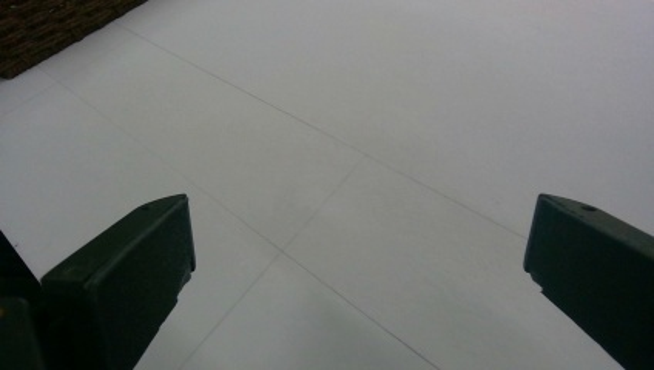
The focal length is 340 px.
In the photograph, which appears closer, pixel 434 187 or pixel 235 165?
pixel 434 187

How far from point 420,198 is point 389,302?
72mm

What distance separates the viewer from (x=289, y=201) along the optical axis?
0.749 ft

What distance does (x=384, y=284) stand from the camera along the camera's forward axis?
0.628ft

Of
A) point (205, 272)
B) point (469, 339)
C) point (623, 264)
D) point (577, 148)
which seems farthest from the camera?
point (577, 148)

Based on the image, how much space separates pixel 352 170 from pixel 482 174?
0.087 m

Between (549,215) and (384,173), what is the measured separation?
6.02 inches

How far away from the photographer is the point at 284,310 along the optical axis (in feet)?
0.621

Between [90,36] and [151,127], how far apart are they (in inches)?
7.34

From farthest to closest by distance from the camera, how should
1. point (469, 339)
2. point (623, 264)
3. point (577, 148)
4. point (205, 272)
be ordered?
point (577, 148) → point (205, 272) → point (469, 339) → point (623, 264)

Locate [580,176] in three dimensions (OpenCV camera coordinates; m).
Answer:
(0.167, -0.006, 0.217)

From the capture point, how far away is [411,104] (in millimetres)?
266

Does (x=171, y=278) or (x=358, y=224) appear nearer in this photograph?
(x=171, y=278)

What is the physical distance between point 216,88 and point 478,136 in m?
0.223

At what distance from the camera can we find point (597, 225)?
0.070 m

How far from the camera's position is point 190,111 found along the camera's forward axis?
0.287 m

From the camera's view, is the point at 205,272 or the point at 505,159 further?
the point at 505,159

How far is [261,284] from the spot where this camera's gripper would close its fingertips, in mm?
111

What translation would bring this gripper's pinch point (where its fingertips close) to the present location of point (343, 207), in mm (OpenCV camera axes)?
(3, 6, 110)

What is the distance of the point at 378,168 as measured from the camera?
0.236 metres

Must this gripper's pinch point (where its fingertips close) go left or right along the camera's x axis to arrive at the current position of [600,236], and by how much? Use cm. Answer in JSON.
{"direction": "right", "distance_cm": 4.8}

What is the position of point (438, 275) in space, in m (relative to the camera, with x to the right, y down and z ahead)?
(0.065, 0.051, 0.191)

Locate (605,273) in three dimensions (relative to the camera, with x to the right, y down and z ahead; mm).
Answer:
(58, 18, 68)

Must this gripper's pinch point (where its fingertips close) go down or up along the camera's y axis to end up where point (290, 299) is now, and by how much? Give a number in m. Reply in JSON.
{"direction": "down", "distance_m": 0.057}

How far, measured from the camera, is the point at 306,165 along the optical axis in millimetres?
243

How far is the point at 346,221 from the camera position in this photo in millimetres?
216

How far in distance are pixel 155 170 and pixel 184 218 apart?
0.195 m
